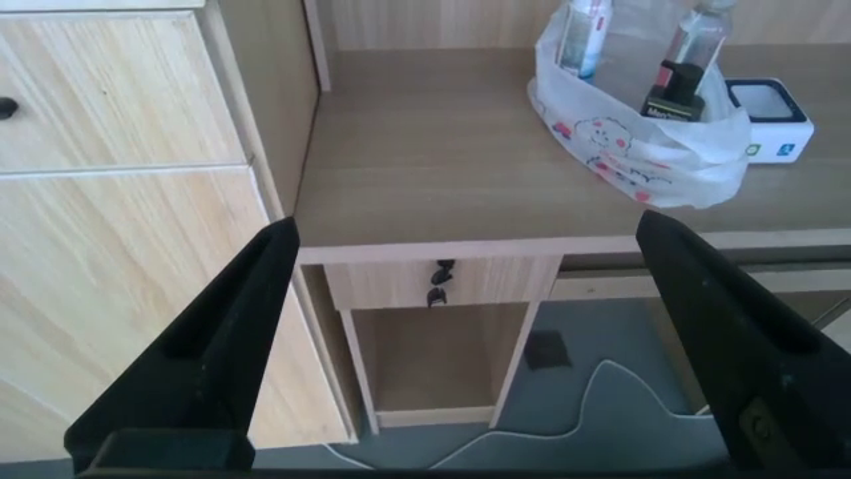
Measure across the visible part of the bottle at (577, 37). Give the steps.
Real size ≈ 4.9 cm
Endpoints: (563, 35), (602, 41)
Size in pixels = √((602 − 563)² + (41 − 35)²) = 39 px
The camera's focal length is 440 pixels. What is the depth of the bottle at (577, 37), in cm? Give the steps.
Distance from the camera = focal length × real size ÷ size in pixels = 440 × 4.9 ÷ 39 = 55.3 cm
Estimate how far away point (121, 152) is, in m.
0.367
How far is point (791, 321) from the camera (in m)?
0.084
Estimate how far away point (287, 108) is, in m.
0.480
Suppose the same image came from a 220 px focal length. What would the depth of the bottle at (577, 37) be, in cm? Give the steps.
Distance from the camera = focal length × real size ÷ size in pixels = 220 × 4.9 ÷ 39 = 27.6 cm
